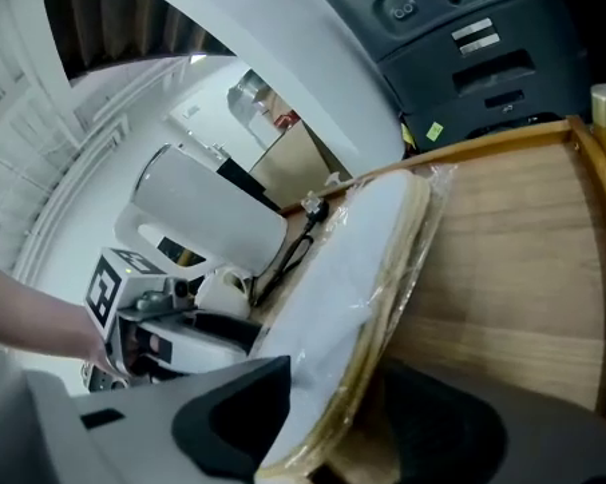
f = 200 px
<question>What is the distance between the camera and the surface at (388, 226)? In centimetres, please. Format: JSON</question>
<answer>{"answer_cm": 14.0}</answer>
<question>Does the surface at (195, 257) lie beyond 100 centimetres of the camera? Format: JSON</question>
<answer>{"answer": false}</answer>
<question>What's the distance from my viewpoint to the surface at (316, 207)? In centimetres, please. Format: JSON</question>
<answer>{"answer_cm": 28.5}</answer>
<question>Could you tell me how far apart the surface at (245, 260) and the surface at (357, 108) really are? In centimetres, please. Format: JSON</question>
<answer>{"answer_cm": 61.8}</answer>
